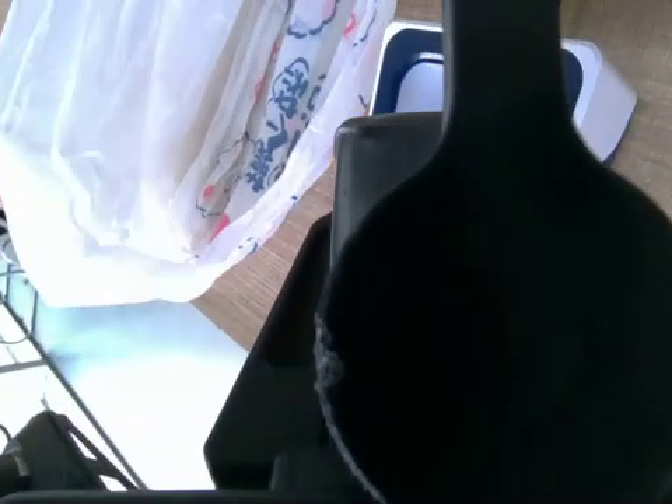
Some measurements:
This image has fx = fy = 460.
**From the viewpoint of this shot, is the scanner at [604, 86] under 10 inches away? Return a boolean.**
true

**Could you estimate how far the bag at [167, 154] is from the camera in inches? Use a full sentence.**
The estimated depth of the bag at [167, 154] from the camera is 15.2 inches.

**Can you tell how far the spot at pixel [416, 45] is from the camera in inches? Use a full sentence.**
The camera is separated from the spot at pixel [416, 45] by 7.1 inches.

